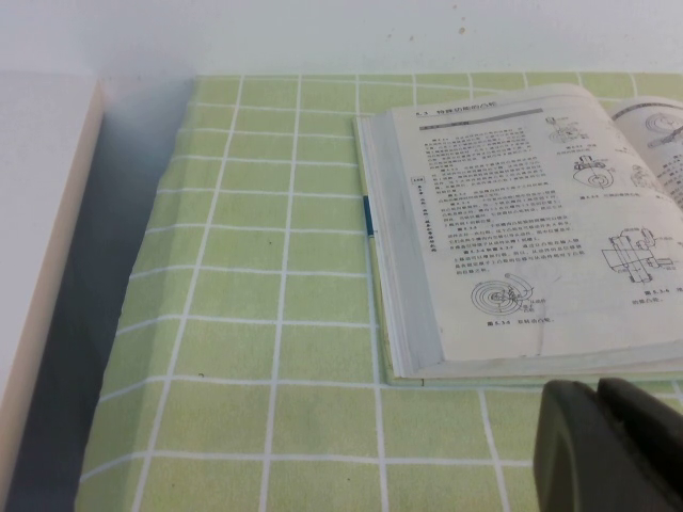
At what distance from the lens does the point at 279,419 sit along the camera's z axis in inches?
11.87

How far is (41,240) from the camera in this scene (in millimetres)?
401

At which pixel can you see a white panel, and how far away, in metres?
(43,235), 0.404 metres

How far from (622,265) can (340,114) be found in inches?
10.58

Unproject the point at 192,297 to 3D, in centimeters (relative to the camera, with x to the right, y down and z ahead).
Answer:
(-8.2, 1.8, 36.3)

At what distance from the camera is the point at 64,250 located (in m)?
0.42

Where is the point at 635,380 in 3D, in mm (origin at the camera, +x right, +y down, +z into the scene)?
(149, 58, 325)

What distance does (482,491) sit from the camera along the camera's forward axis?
0.909ft

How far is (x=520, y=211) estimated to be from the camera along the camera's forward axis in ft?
1.31

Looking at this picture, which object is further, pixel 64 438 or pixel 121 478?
pixel 64 438

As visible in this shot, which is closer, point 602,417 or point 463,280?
point 602,417

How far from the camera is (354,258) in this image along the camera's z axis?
0.39 metres

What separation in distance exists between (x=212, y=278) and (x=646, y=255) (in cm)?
24.2

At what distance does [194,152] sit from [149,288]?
15.0 cm

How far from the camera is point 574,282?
348 millimetres

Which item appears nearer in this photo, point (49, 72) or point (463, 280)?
point (463, 280)

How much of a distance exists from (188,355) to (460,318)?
14.2 cm

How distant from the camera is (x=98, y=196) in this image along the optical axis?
657 millimetres
